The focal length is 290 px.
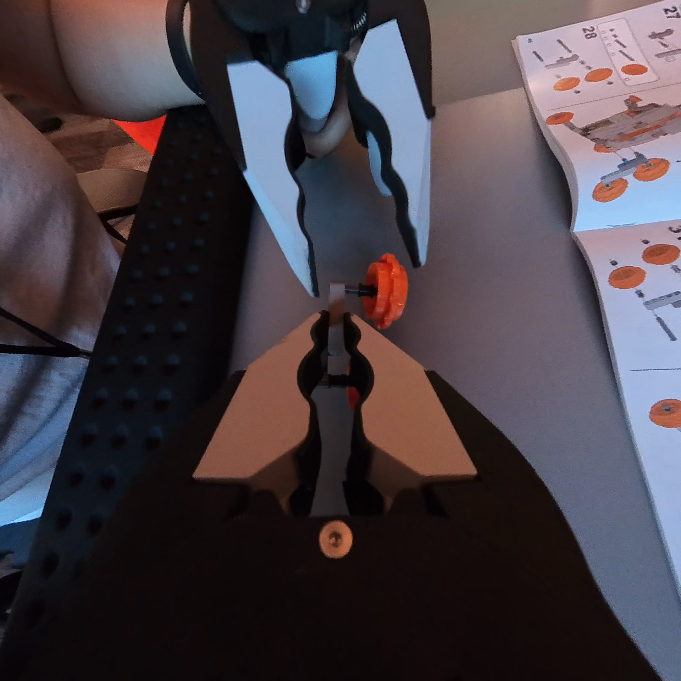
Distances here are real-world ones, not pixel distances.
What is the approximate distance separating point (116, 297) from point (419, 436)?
0.744 feet

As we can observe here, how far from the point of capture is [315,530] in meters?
0.05

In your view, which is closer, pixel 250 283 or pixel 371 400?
pixel 371 400

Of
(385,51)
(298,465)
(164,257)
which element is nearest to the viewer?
(298,465)

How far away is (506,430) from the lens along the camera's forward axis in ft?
0.48

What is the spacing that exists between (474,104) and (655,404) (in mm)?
228

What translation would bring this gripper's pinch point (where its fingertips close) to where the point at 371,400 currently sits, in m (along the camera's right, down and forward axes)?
(0.011, 0.031, -0.069)

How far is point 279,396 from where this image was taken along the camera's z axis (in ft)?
0.28

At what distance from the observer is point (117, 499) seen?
15.4 centimetres

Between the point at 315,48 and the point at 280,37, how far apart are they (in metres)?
0.02

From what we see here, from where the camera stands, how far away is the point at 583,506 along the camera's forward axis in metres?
0.13

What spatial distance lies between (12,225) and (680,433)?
38.8 centimetres

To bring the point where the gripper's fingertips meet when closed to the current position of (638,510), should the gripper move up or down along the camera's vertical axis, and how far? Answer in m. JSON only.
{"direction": "down", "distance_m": 0.087}

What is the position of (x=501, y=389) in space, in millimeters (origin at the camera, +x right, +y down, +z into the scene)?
(85, 26, 151)

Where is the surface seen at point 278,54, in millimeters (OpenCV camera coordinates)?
(-27, -125, 124)

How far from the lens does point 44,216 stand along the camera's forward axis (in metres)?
0.20

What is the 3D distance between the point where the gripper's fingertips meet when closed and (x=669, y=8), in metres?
0.32

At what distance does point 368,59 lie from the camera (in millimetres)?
124

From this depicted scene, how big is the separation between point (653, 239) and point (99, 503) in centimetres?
33.2

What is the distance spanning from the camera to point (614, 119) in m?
0.17

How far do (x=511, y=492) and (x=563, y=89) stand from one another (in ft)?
0.90

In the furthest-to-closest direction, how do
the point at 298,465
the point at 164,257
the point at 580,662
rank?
the point at 164,257 > the point at 298,465 > the point at 580,662

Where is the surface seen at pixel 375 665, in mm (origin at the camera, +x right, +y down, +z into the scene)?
(5, 43, 38)

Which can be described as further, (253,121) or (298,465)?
(253,121)

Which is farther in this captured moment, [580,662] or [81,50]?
[81,50]

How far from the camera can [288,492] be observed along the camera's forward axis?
7.3cm

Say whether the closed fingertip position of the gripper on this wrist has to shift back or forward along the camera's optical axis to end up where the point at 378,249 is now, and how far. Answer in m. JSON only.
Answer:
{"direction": "forward", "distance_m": 0.040}
